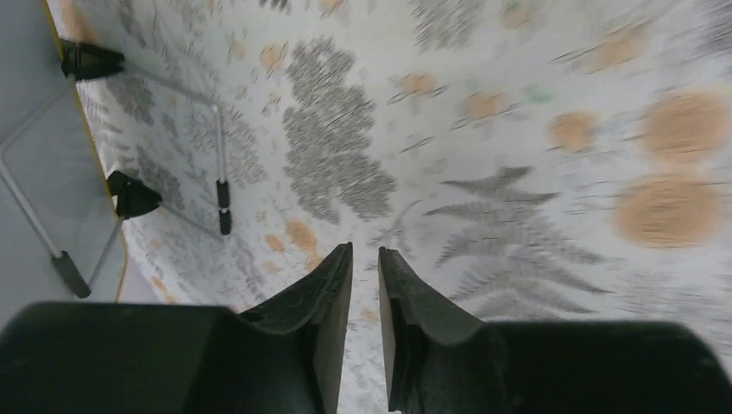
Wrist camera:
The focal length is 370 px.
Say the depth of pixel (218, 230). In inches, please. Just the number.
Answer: 14.6
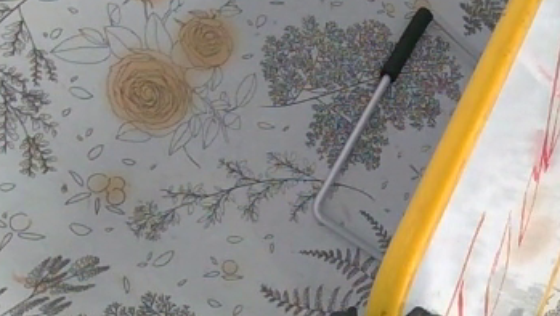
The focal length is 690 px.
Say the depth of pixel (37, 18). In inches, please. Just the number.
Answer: 13.4
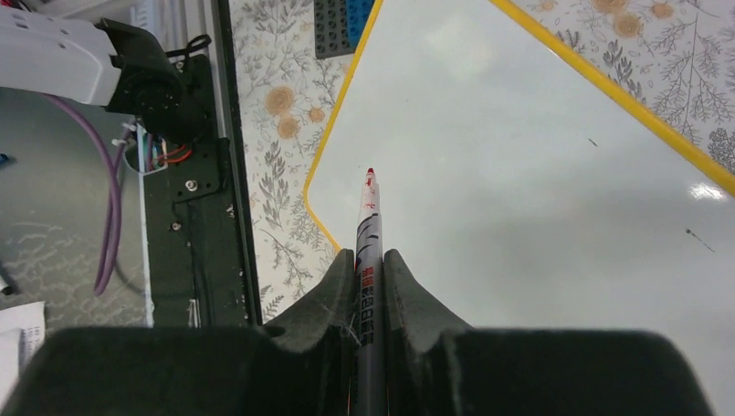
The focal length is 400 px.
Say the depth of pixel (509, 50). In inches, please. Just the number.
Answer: 8.9
